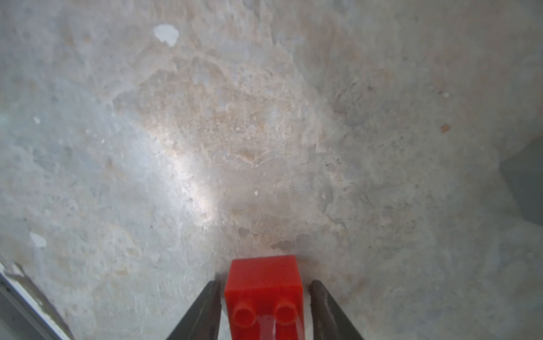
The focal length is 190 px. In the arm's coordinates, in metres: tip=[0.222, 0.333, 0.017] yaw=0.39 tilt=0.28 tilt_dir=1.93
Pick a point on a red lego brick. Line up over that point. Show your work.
Red lego brick: at (264, 282)
Spot straight below the gripper: (264, 289)
Offset right in the picture ≈ 0.000 m
Offset up in the picture ≈ 0.015 m
Picture right, in the arm's axes = (cos(yaw), sin(yaw)) = (cos(0.39), sin(0.39)) = (0.925, 0.380)
Picture up, in the arm's axes = (-sin(yaw), cos(yaw)) = (-0.380, 0.925)
Move = offset right × picture right + offset up × picture up = 0.000 × (0.925, 0.380) + 0.015 × (-0.380, 0.925) = (-0.006, 0.014) m
Goal = tip + move = (0.222, 0.333) + (-0.006, 0.014) = (0.216, 0.347) m
Length of the move = √((-0.006)² + 0.014²) = 0.015 m
Lined up before moving (within 0.02 m)? 0.015 < 0.02, so yes
